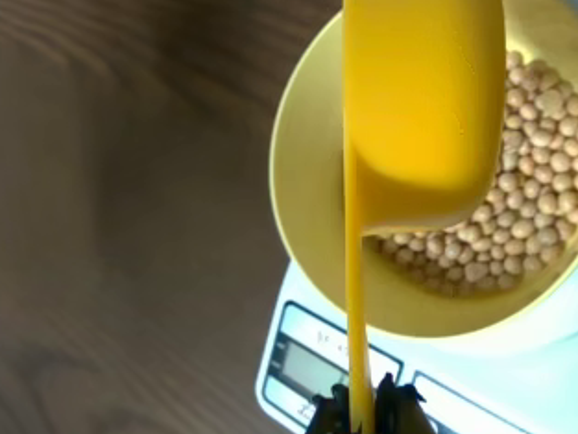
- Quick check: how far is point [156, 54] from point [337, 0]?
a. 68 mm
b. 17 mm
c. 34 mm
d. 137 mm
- d. 137 mm
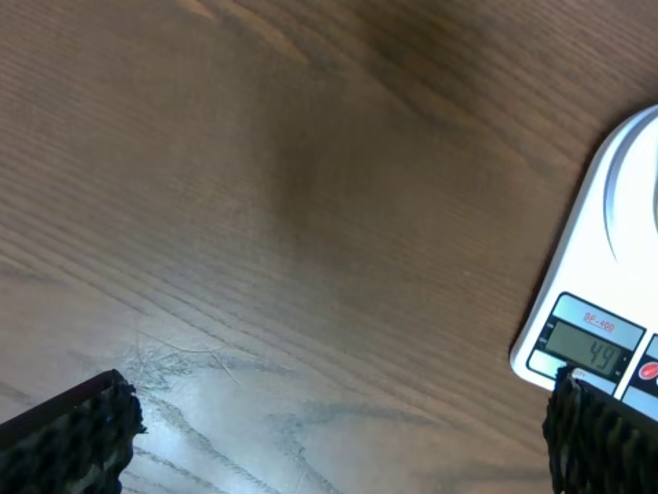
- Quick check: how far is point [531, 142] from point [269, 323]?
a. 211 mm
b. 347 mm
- a. 211 mm
